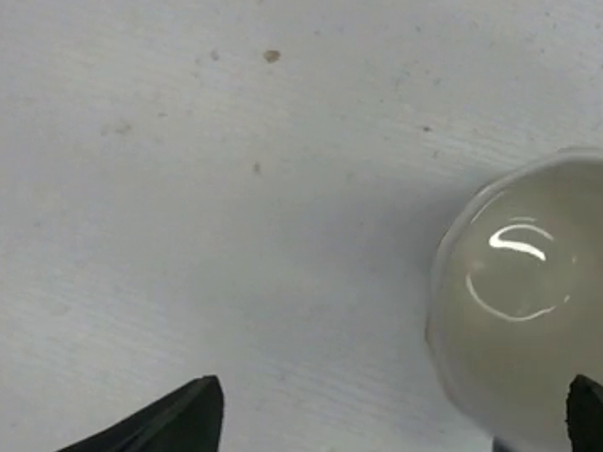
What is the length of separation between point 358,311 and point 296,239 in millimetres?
42

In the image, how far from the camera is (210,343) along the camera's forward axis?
0.302 meters

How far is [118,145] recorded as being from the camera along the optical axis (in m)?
0.307

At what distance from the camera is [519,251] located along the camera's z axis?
27.2 centimetres

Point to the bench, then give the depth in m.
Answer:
(98,130), 0.308 m

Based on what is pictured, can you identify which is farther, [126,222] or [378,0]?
[126,222]

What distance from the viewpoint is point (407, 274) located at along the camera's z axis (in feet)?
0.939

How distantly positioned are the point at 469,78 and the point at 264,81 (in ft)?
0.287

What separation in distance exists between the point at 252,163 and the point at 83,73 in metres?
0.084

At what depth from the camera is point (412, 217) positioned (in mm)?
285

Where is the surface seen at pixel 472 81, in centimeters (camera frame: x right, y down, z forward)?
(7.3, -6.1, 28.0)

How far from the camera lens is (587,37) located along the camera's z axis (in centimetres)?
27.2

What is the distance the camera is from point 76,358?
31.3 cm

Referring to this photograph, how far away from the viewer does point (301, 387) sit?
0.295 m

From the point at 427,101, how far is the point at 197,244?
0.118 metres

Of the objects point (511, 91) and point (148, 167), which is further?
point (148, 167)

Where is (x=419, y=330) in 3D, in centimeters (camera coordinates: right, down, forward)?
(5.2, 4.6, 28.6)

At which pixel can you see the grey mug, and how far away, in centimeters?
(582, 296), 26.1 centimeters
